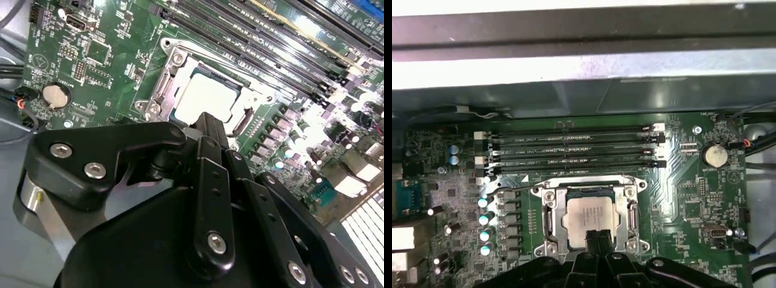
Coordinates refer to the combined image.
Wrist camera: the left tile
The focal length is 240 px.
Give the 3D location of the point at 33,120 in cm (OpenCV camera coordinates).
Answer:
(-13.4, -1.8, 19.9)

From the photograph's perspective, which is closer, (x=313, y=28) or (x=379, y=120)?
(x=313, y=28)

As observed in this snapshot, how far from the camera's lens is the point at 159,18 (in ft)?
0.56

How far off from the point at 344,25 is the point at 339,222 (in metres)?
0.17

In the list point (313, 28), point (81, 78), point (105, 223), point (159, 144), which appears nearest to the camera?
point (105, 223)

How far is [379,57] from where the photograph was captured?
6.82 inches

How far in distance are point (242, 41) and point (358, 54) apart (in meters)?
0.09

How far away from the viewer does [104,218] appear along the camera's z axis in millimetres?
75

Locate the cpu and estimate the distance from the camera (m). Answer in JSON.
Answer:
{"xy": [207, 97], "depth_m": 0.192}

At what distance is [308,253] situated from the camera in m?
0.10

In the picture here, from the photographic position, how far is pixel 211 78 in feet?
0.61

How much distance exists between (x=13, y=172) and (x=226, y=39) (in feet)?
0.61

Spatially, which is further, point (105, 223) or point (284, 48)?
point (284, 48)

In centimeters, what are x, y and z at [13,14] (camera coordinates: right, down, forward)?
(-10.4, -7.4, 13.7)

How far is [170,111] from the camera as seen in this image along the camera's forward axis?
0.658ft

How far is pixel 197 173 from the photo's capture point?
3.69 inches

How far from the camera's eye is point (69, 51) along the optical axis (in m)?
0.18
